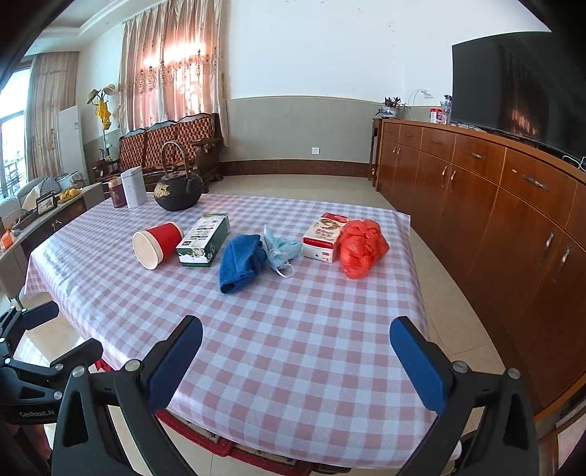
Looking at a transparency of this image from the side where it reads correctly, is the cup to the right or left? left
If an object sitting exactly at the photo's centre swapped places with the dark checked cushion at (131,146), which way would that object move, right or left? left
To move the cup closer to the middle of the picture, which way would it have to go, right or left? right
